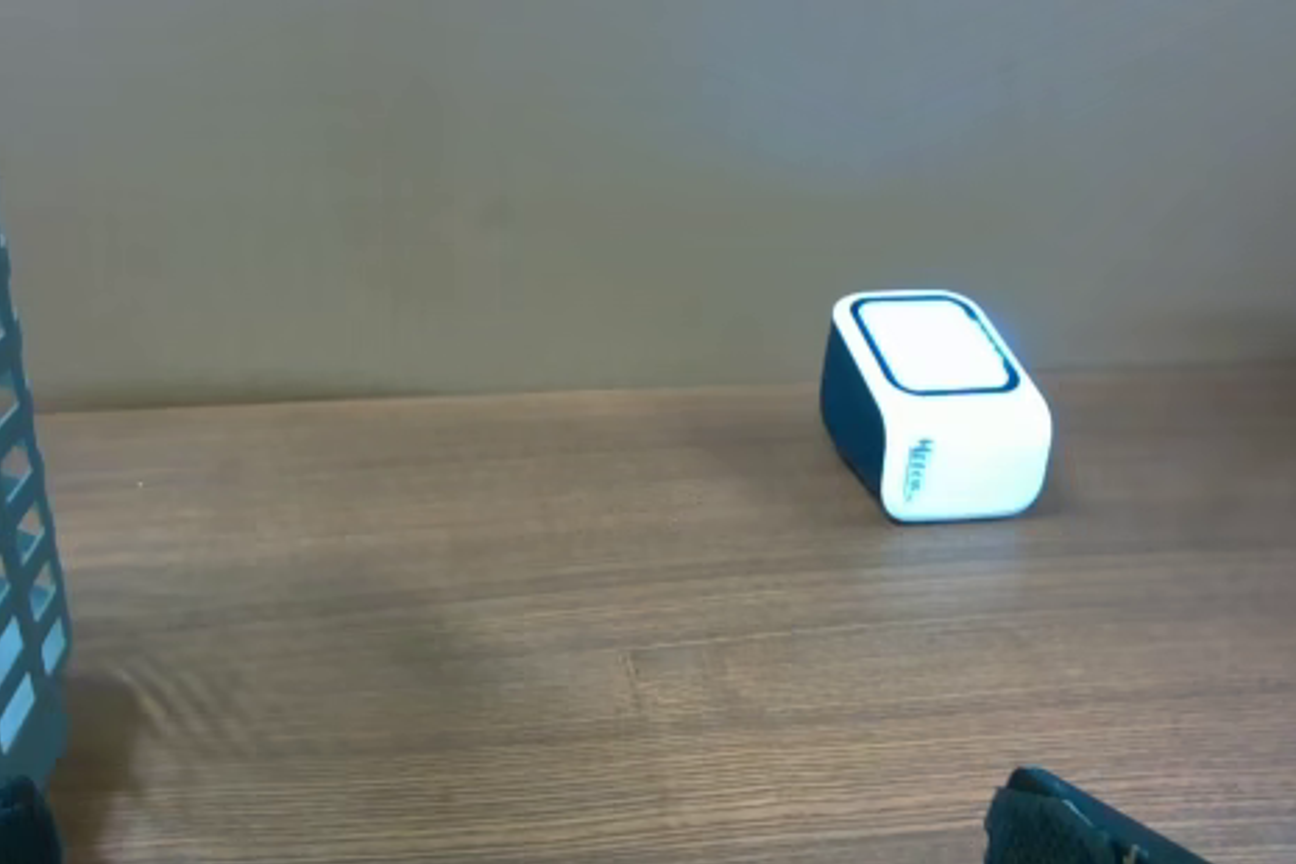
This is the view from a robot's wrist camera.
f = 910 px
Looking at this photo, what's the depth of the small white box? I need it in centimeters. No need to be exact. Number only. 45
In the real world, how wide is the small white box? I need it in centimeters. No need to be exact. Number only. 12
